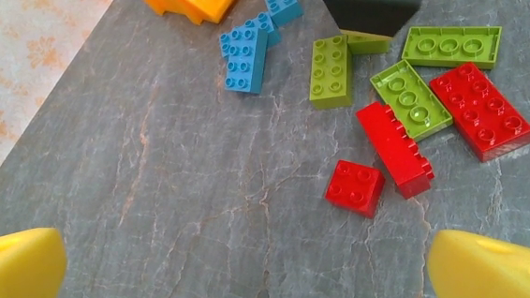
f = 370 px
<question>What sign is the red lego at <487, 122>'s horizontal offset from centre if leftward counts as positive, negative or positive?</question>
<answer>negative</answer>
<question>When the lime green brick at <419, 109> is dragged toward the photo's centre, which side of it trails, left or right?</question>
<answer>right</answer>
